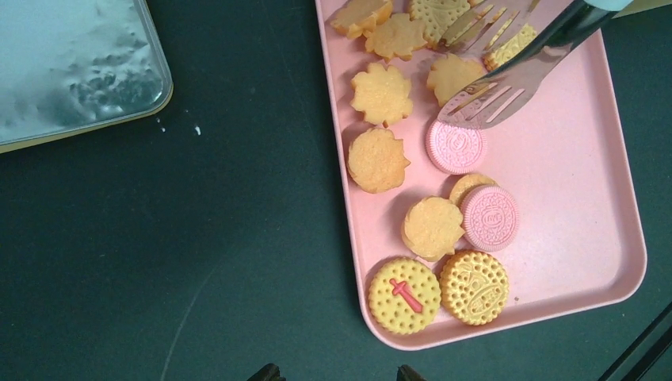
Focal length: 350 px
<question>Checking: how far is the surface at <265, 25> from my camera right now (centimetres)? Return JSON.</question>
<answer>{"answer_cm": 23.0}</answer>
<question>For my depth test, please say which of the surface at <642, 255> and the surface at <36, 346> is the farther object. Return JSON.</question>
<answer>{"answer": "surface at <642, 255>"}</answer>
<question>Please tell me the depth of the surface at <285, 315> as seen from the camera. Answer in centimetres. Return JSON.</question>
<answer>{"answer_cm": 21.5}</answer>
<question>I'd like the distance from the camera to the surface at <261, 58>. Answer in centimetres. Return JSON.</question>
<answer>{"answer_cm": 22.8}</answer>
<question>How far off is the surface at <527, 354> from whoever took this picture (centimetres)? Return JSON.</question>
<answer>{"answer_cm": 24.0}</answer>
<question>how far apart the surface at <261, 58> and the surface at <642, 255>
Answer in centimetres. Return JSON.</question>
<answer>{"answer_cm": 30.7}</answer>
